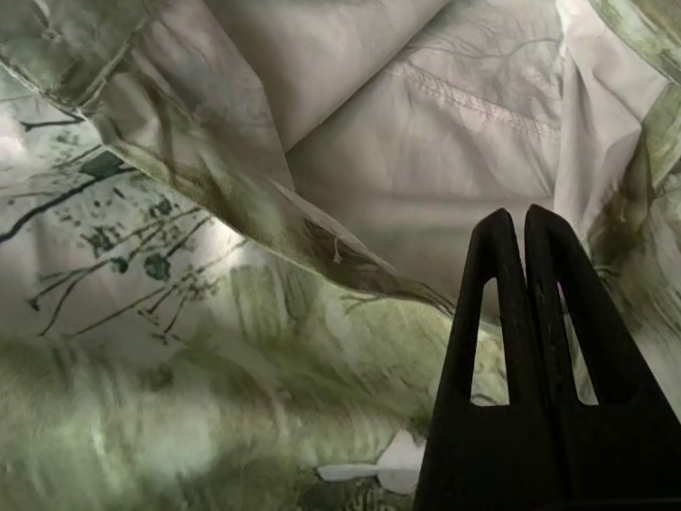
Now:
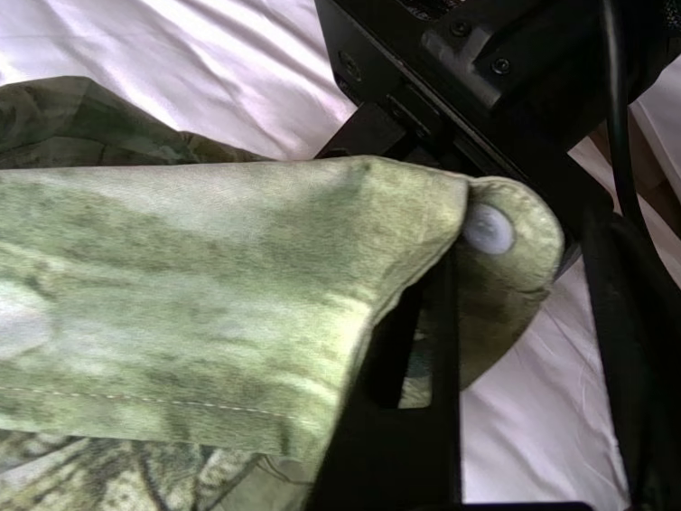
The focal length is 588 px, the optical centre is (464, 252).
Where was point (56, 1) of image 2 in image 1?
out of view
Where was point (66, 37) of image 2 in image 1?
out of view
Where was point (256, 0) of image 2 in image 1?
out of view
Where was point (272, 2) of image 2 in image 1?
out of view
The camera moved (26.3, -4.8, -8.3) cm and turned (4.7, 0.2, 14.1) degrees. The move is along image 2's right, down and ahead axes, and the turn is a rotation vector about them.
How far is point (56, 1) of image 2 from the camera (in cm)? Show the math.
Match in image 1: out of view, so can't triangulate
Depth ≈ 43.9 cm
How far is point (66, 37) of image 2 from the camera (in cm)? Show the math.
Match in image 1: out of view, so can't triangulate
Depth ≈ 43.2 cm
